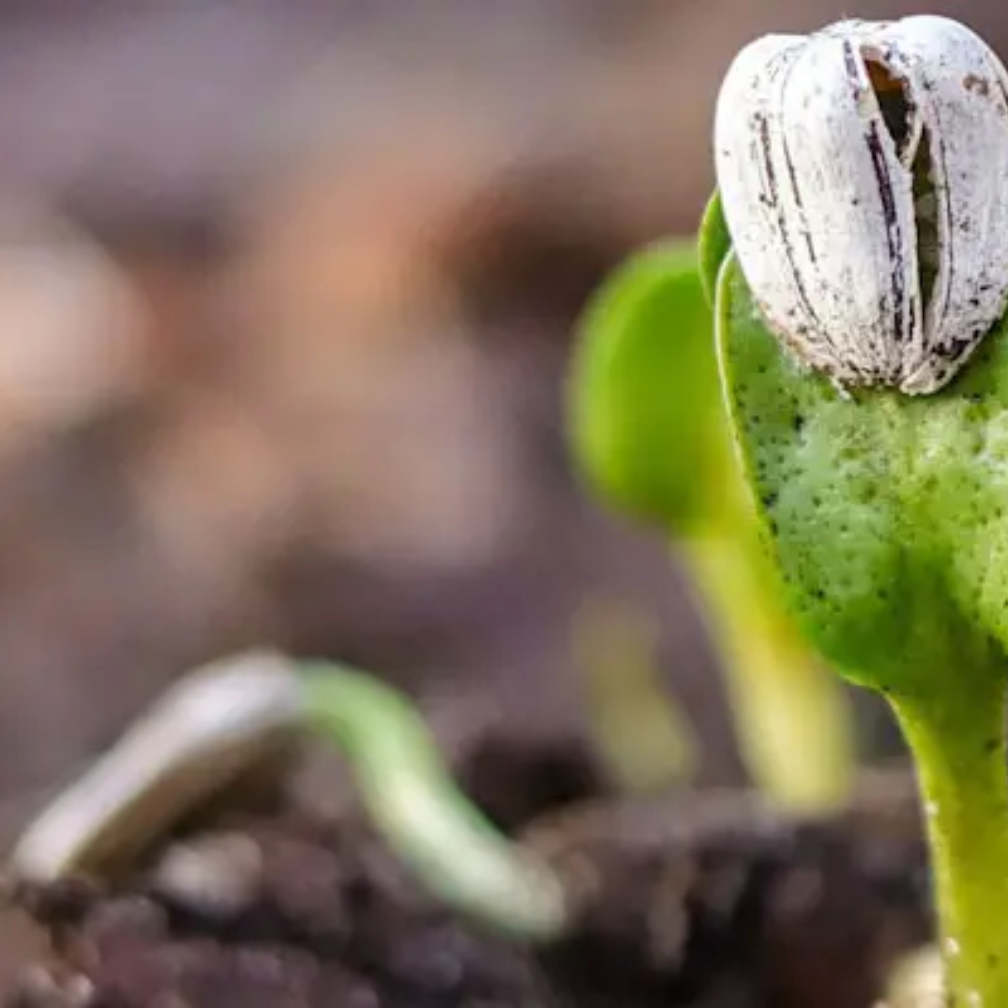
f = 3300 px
is the camera less than 20 cm away from the broad green leaf at x=913, y=487
(yes/no) Answer: Yes.
depth check: the spot at pixel x=684, y=359 beyond the green sprout at x=905, y=404? (yes/no) Answer: Yes.
what depth is the white seed shell at x=868, y=197 at Answer: Approximately 10.1 cm.
The spot at pixel x=883, y=333: more than 6 cm from the lens or not? (yes/no) Answer: Yes.
From where this photo was taken, how far away is the spot at pixel x=903, y=170? Answer: Approximately 10.0 cm.
Depth estimate for the spot at pixel x=807, y=321, please. Answer: Approximately 10.3 cm.
